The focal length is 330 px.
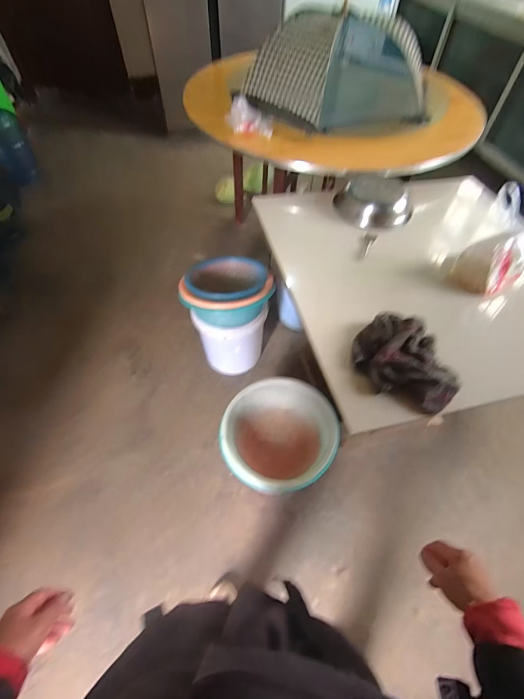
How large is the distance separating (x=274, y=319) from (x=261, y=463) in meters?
0.757

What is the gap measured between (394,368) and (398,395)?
5.1 cm

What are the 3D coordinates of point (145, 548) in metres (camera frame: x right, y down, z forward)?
(-0.387, 0.660, 1.099)

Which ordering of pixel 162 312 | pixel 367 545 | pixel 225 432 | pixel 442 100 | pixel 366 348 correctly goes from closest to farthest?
pixel 366 348
pixel 225 432
pixel 367 545
pixel 442 100
pixel 162 312

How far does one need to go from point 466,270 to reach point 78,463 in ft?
4.673

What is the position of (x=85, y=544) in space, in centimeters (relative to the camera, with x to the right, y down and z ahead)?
(-58.5, 64.6, 109.9)

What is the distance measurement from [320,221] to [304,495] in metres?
0.917

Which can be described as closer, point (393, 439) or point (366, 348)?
point (366, 348)

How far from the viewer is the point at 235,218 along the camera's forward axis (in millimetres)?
2042

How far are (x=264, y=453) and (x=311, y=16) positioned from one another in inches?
55.62

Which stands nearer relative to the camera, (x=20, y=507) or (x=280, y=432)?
(x=280, y=432)

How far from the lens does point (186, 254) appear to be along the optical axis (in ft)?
6.370

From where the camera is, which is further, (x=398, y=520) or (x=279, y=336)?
(x=279, y=336)

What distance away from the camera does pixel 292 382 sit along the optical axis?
3.481 ft

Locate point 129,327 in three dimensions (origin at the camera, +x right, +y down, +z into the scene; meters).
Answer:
(-0.636, -0.105, 1.593)

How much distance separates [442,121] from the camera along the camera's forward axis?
121.1 centimetres

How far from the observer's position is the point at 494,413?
132.1 centimetres

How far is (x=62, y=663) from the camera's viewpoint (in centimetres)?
91.3

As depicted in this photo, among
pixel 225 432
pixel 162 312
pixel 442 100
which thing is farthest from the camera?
pixel 162 312

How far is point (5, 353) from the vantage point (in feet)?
5.521

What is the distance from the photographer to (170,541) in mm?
1106

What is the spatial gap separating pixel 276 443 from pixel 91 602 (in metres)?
0.739

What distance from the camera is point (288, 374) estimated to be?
1546 millimetres
